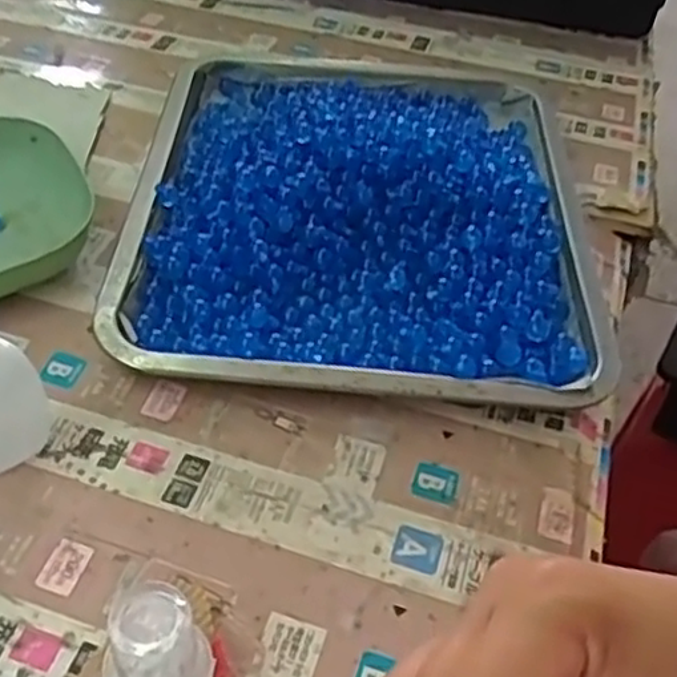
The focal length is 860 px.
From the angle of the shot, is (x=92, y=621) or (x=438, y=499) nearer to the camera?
(x=92, y=621)

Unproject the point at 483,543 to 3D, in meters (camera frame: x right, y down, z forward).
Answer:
(0.062, 0.088, 0.376)

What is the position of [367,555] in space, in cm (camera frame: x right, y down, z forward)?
(1.2, 9.2, 36.7)

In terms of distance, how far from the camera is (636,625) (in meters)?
0.231

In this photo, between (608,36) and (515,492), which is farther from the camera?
(608,36)

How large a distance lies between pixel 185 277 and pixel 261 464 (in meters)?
0.115

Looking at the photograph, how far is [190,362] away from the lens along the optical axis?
40.4 centimetres

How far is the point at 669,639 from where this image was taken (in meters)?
0.233

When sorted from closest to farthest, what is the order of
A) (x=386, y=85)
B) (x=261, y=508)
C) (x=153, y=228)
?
1. (x=261, y=508)
2. (x=153, y=228)
3. (x=386, y=85)

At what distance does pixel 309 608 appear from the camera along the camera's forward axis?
348 millimetres

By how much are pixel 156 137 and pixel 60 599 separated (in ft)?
1.033

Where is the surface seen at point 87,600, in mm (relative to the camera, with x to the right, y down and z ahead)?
(-102, 105, 341)

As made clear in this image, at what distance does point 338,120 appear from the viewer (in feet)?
1.730

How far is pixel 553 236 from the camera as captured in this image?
493 millimetres

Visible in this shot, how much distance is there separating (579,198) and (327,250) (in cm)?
18.2

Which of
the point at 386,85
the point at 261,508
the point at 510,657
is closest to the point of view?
the point at 510,657

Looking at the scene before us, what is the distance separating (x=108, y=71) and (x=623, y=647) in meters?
0.560

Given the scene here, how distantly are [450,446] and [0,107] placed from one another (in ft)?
1.262

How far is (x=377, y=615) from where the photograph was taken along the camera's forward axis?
349 mm

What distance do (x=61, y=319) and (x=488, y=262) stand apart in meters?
0.232

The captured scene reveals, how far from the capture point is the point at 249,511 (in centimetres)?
37.7

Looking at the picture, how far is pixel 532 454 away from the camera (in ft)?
1.350

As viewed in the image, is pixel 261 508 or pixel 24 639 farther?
pixel 261 508
